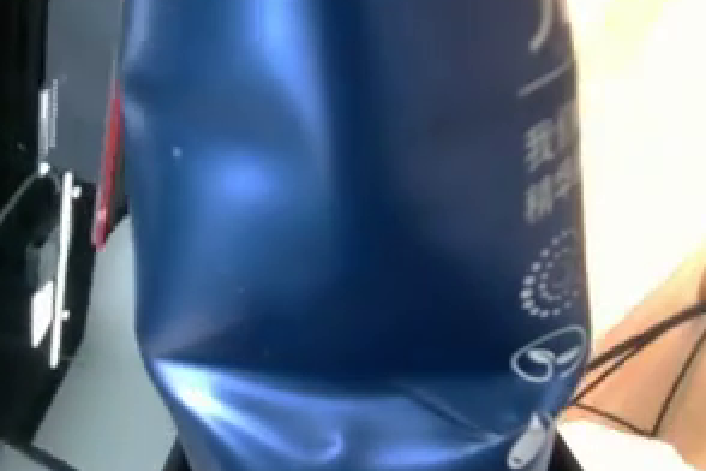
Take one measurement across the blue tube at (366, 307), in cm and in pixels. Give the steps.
Actual size ≈ 3.3 cm
Opposite edges: (138, 321), (584, 294)
Size in the image = √((584 − 138)² + (321 − 294)²) = 447 px
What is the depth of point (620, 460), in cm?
32.7
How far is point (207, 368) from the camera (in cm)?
5.8
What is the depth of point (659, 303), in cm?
48.8
